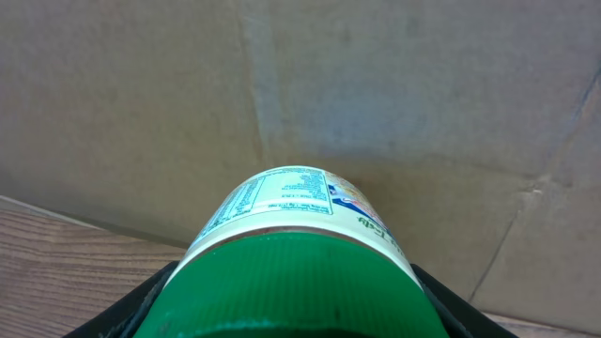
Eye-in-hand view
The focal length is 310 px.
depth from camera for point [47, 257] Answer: 0.287 m
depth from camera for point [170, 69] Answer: 0.163 m
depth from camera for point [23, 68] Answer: 0.196 m
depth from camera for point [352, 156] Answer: 0.163 m
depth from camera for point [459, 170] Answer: 0.151 m
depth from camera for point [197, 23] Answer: 0.142 m
